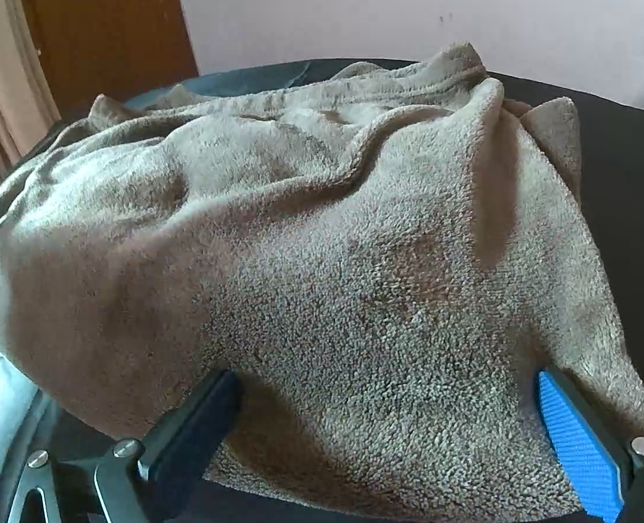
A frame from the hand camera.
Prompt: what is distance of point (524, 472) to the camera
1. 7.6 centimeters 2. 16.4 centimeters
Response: 1. 7.6 centimeters

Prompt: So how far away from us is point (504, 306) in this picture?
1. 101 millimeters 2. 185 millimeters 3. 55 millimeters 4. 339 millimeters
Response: 1. 101 millimeters

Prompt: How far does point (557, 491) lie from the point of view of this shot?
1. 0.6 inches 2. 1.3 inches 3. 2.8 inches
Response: 3. 2.8 inches

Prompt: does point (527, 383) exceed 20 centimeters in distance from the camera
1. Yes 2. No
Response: 2. No

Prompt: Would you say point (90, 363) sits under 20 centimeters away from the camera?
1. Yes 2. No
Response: 1. Yes

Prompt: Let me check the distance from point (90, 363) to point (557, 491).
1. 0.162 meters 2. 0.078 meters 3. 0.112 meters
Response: 1. 0.162 meters

